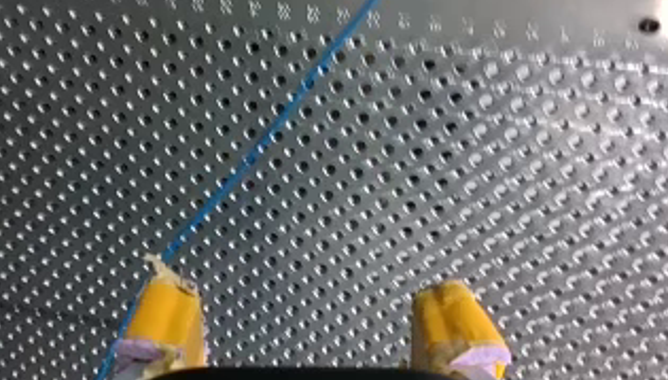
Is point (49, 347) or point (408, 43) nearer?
point (408, 43)

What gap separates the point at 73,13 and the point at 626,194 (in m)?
0.40

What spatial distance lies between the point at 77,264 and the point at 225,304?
12.8 centimetres

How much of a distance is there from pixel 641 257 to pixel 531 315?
0.277 feet

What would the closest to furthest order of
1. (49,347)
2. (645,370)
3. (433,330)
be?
(433,330) → (645,370) → (49,347)

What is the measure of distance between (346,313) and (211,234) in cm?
12.3

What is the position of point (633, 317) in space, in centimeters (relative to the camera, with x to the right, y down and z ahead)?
(21.3, 9.1, 46.9)

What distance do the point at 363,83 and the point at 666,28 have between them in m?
0.19

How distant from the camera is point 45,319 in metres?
0.54

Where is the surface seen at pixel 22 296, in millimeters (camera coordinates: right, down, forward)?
(-268, 91, 537)

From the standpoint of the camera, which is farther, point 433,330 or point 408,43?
point 408,43

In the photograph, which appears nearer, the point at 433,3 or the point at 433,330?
the point at 433,330

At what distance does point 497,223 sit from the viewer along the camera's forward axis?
459 millimetres

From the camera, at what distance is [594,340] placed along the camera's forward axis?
1.573 feet

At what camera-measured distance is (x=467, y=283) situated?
0.48 m

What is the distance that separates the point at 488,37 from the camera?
417 millimetres

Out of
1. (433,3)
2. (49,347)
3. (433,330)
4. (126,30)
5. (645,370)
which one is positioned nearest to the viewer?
(433,330)

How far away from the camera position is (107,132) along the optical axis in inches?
18.67

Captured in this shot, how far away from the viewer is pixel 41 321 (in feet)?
1.78

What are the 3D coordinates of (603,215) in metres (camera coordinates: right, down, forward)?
(0.184, 0.018, 0.449)

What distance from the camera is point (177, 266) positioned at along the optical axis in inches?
19.94

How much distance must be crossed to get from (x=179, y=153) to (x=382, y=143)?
15.2 cm

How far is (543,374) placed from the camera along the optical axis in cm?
49.5
